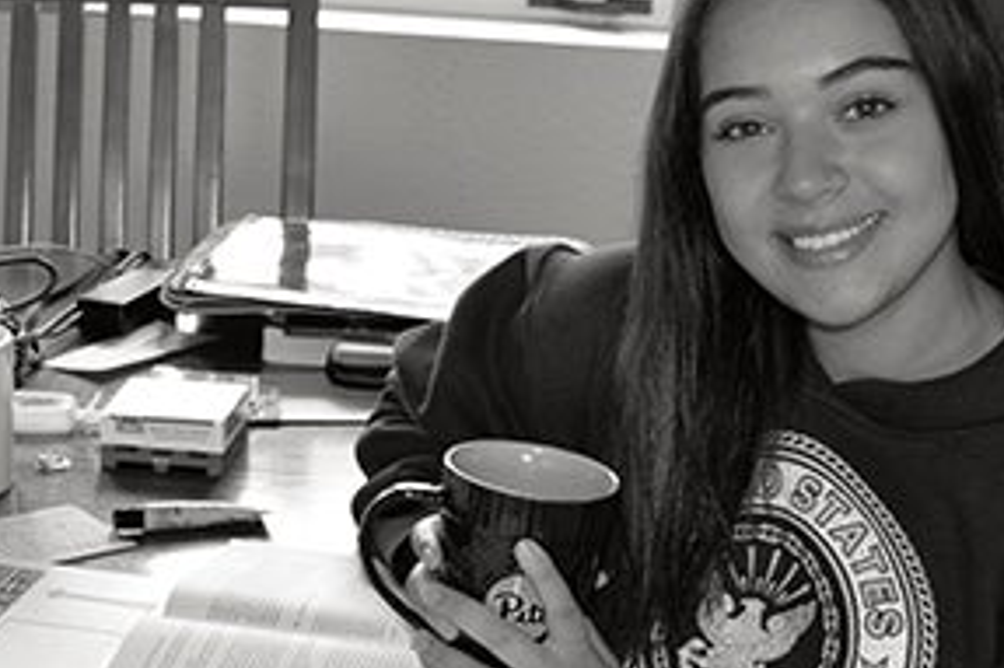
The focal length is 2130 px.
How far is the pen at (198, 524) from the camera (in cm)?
146.1
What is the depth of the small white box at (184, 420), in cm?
157.8
